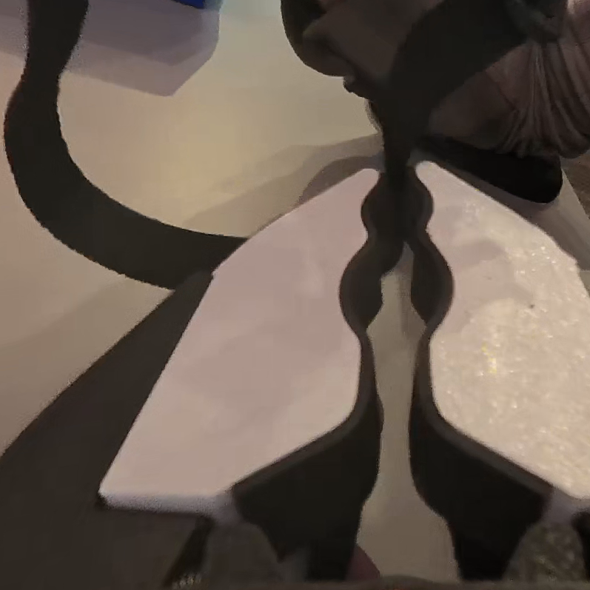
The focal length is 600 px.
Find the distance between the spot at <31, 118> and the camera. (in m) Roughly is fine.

0.13m, roughly.

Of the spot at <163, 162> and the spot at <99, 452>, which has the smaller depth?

The spot at <99, 452> sits closer.

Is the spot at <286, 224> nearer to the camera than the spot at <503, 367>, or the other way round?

The spot at <503, 367> is closer.

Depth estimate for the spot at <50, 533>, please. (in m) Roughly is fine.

0.07m, roughly.

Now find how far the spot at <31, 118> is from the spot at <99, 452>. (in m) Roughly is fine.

I'd say 0.08m.

